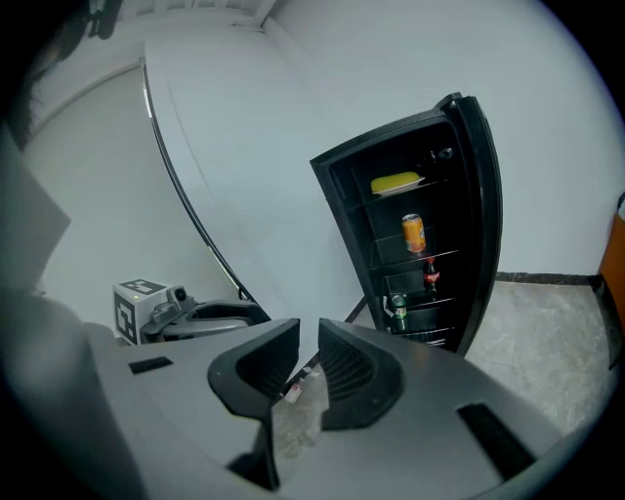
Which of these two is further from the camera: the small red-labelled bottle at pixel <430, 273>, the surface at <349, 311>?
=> My answer is the surface at <349, 311>.
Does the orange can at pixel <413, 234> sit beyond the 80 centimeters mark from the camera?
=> No
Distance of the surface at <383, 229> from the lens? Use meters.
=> Depth: 0.642 meters.
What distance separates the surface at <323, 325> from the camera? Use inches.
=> Close to 3.8 inches.
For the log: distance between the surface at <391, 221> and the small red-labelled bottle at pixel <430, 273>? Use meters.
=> ~0.276 meters
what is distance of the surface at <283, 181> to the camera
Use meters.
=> About 0.723 meters from the camera.
